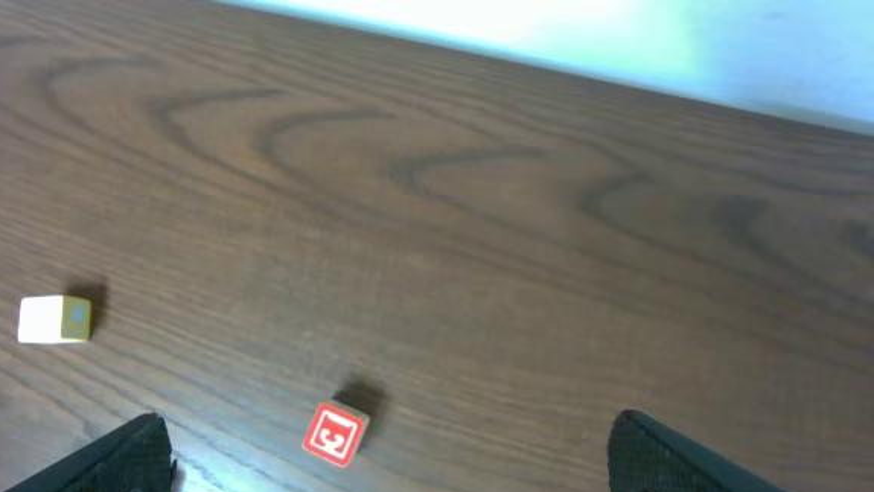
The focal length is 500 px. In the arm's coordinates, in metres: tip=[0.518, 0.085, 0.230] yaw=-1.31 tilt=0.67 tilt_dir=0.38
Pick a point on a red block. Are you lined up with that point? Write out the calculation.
Red block: pixel (334, 434)
Going straight down, the gripper lands at: (417, 410)
Gap right in the image ≈ -0.049 m
Gap up in the image ≈ -0.014 m
Image right, in the arm's axes = (cos(yaw), sin(yaw)) = (cos(-1.31), sin(-1.31)) = (0.258, -0.966)
Image up, in the arm's axes = (-sin(yaw), cos(yaw)) = (0.966, 0.258)
Move = gap right × image right + gap up × image up = -0.049 × (0.258, -0.966) + (-0.014) × (0.966, 0.258) = (-0.026, 0.044) m
Target = tip + move = (0.518, 0.085) + (-0.026, 0.044) = (0.492, 0.129) m
Distance to move = √((-0.026)² + 0.044²) = 0.051 m
Lined up (within 0.02 m)? 0.051 ≥ 0.02, so no
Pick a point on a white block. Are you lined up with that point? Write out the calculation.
White block: pixel (55, 317)
Going straight down, the gripper lands at: (417, 410)
Gap right in the image ≈ -0.241 m
Gap up in the image ≈ 0.058 m
Image right, in the arm's axes = (cos(yaw), sin(yaw)) = (cos(-1.31), sin(-1.31)) = (0.258, -0.966)
Image up, in the arm's axes = (-sin(yaw), cos(yaw)) = (0.966, 0.258)
Move = gap right × image right + gap up × image up = -0.241 × (0.258, -0.966) + 0.058 × (0.966, 0.258) = (-0.006, 0.248) m
Target = tip + move = (0.518, 0.085) + (-0.006, 0.248) = (0.512, 0.333) m
Distance to move = √((-0.006)² + 0.248²) = 0.248 m
Lined up (within 0.02 m)? 0.248 ≥ 0.02, so no
